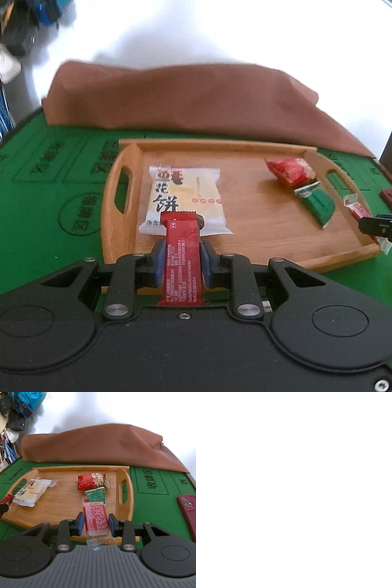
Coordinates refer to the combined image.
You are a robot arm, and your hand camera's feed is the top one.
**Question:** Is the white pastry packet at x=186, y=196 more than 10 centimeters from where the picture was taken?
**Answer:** Yes

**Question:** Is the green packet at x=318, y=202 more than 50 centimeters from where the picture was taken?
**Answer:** No

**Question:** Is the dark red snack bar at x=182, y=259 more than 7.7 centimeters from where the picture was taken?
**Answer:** Yes

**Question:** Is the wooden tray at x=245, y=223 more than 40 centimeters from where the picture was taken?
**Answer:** No

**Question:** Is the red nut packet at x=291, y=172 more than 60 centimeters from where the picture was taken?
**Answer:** No

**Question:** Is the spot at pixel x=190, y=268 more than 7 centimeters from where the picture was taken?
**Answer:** Yes

